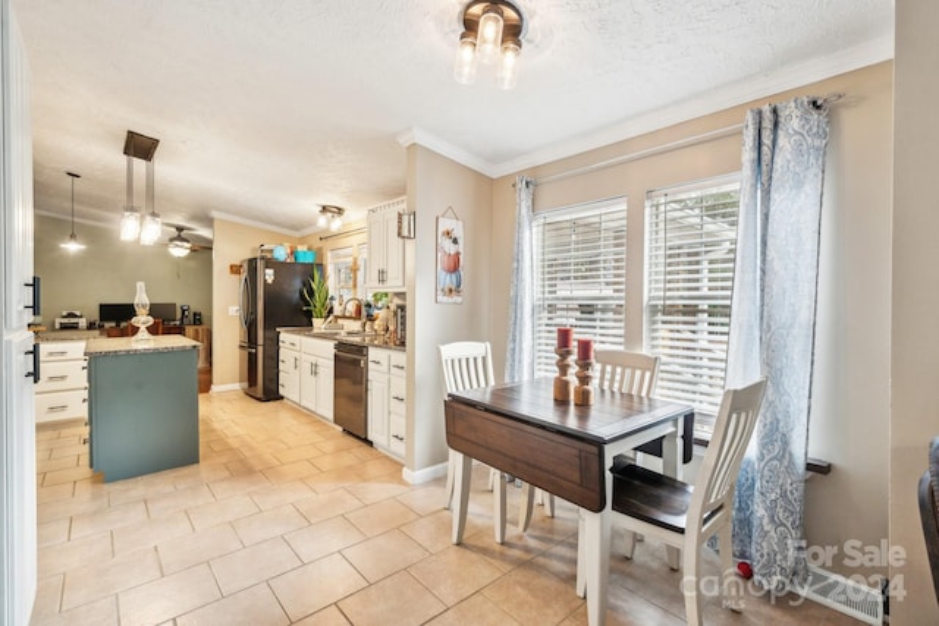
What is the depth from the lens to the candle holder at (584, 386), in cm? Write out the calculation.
Edges: (583, 360), (583, 406)
Actual size parallel to the image plane ≈ 22.4 cm
Apparent size = 406 - 360 = 46 px
Focal length ≈ 400 px
Depth = focal length · actual size / apparent size = 400 · 22.4 / 46 = 194.8 cm
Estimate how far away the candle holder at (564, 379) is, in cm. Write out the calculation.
Edges: (563, 347), (563, 403)
Actual size parallel to the image plane ≈ 28.1 cm
Apparent size = 403 - 347 = 56 px
Depth = focal length · actual size / apparent size = 400 · 28.1 / 56 = 200.7 cm
